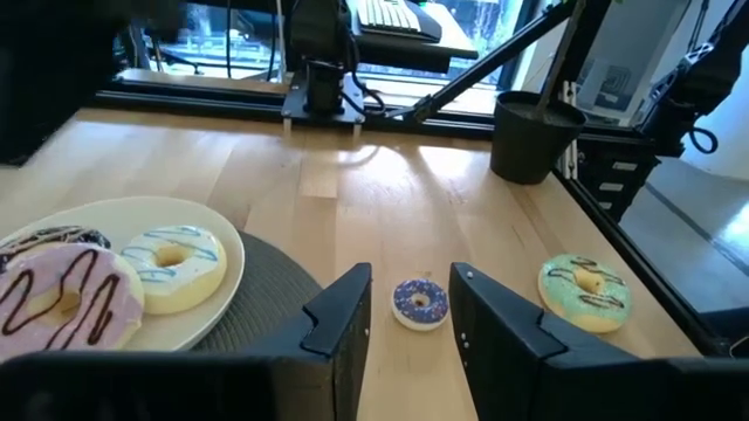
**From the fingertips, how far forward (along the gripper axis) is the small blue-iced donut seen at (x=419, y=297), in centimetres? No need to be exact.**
about 18cm

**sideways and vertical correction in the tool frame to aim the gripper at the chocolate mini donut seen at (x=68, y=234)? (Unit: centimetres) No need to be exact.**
left 26cm, down 6cm

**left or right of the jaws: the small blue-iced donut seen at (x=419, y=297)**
right

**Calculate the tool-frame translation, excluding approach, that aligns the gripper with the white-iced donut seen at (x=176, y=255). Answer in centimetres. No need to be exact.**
left 17cm, down 8cm

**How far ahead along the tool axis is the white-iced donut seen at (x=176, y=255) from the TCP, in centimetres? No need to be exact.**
about 18cm

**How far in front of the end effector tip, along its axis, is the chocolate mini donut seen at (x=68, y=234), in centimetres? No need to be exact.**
about 18cm

